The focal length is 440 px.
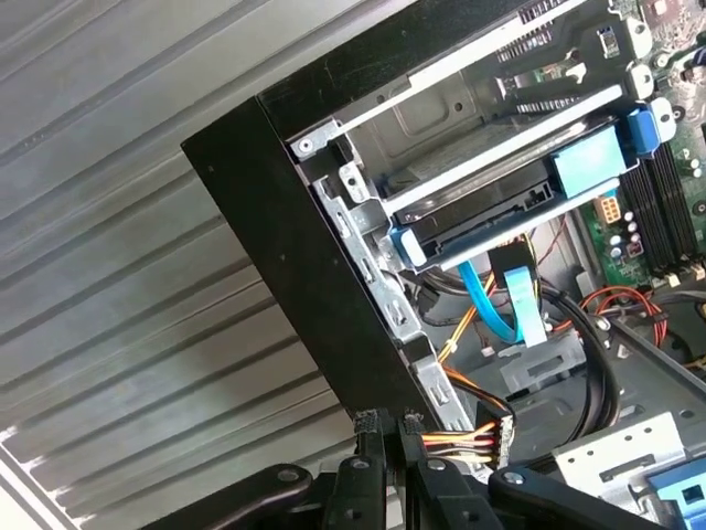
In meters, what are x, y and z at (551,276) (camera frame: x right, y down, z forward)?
(0.164, 0.005, 0.360)

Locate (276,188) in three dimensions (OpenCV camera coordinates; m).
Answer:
(-0.030, -0.032, 0.169)

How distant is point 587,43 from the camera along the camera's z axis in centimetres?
19.0

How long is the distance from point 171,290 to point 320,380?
0.499ft

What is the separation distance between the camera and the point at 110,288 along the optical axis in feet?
1.212

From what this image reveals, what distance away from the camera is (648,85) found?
0.171 meters

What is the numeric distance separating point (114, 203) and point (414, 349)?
0.917 feet

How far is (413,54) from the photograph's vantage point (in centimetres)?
15.4

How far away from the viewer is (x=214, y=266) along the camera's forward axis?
0.363m

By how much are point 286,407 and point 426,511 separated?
329 millimetres

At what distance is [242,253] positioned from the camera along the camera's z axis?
1.180 ft

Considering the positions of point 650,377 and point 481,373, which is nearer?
point 650,377

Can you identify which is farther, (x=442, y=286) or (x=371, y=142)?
(x=371, y=142)

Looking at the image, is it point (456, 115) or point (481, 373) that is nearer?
point (456, 115)

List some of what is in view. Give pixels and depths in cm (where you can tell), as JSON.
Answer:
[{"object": "blue data cable", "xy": [485, 299]}, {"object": "grey drive cage", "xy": [463, 123], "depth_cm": 32.3}, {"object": "white connector", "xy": [502, 436], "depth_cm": 17.7}]

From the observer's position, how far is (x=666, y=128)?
6.91 inches

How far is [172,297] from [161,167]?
0.357 feet

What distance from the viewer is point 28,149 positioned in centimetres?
33.4
